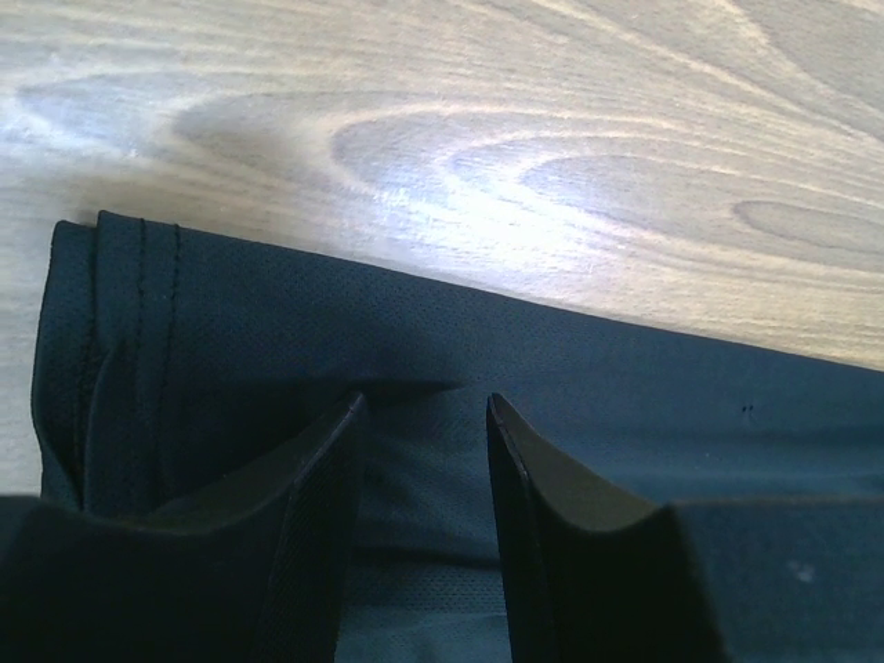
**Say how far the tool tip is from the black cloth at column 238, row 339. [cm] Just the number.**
5.1

